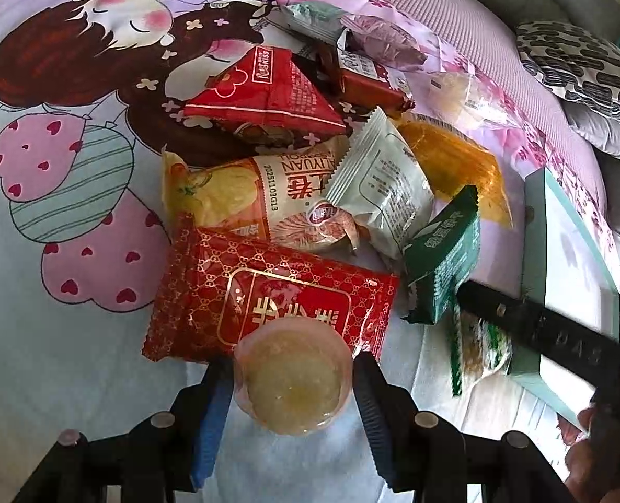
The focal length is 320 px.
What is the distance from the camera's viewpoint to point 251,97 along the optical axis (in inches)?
5.34

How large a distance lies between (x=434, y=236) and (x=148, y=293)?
5.82 inches

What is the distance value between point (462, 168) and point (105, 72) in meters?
0.239

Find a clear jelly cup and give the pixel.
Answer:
[295, 379]

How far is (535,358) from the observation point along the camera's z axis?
0.186 metres

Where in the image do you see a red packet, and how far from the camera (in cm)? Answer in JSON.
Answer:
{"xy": [271, 303], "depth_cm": 12.1}

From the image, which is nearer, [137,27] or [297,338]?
[297,338]

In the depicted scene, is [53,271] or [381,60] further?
[381,60]

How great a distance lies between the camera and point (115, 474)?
54 millimetres

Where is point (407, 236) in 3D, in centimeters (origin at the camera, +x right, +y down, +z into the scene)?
(5.4, -0.9, 17.3)

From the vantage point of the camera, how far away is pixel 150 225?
140 millimetres

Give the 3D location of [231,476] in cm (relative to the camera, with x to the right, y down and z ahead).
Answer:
(-3.5, 10.3, 11.8)

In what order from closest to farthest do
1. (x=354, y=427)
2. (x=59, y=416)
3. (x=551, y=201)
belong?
(x=59, y=416), (x=354, y=427), (x=551, y=201)

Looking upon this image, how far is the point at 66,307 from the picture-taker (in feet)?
0.369

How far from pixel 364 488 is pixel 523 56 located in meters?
0.751

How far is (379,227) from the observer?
158 mm

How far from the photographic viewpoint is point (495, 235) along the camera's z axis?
0.244 m

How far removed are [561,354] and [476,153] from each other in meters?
0.146

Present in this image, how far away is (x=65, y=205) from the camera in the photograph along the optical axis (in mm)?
124
